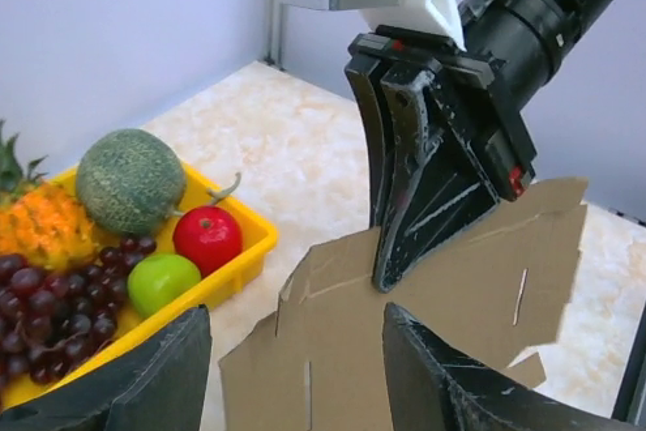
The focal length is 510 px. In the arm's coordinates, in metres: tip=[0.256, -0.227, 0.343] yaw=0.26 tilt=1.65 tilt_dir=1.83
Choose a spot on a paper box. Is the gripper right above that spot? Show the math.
Paper box: pixel (306, 429)
Spot straight below the gripper: below the image
Error right in the image ≈ 0.014 m
Error up in the image ≈ 0.054 m
Image right, in the arm's axes = (cos(yaw), sin(yaw)) = (cos(0.26), sin(0.26)) = (0.966, 0.257)
Image up, in the arm's axes = (-sin(yaw), cos(yaw)) = (-0.257, 0.966)
Move = error right × image right + error up × image up = 0.014 × (0.966, 0.257) + 0.054 × (-0.257, 0.966) = (0.000, 0.056) m
New position = tip + move = (0.256, -0.227) + (0.000, 0.056) = (0.256, -0.171) m
Distance to move = √(0.000² + 0.056²) = 0.056 m
Lined up (within 0.02 m)? 0.056 ≥ 0.02, so no
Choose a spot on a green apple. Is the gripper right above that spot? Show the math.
Green apple: pixel (161, 278)
Spot straight below the gripper: below the image
Error right in the image ≈ -0.120 m
Error up in the image ≈ 0.235 m
Image right, in the arm's axes = (cos(yaw), sin(yaw)) = (cos(0.26), sin(0.26)) = (0.966, 0.257)
Image up, in the arm's axes = (-sin(yaw), cos(yaw)) = (-0.257, 0.966)
Move = error right × image right + error up × image up = -0.120 × (0.966, 0.257) + 0.235 × (-0.257, 0.966) = (-0.176, 0.196) m
New position = tip + move = (0.256, -0.227) + (-0.176, 0.196) = (0.080, -0.031) m
Distance to move = √((-0.176)² + 0.196²) = 0.263 m
Lined up (within 0.02 m)? 0.263 ≥ 0.02, so no
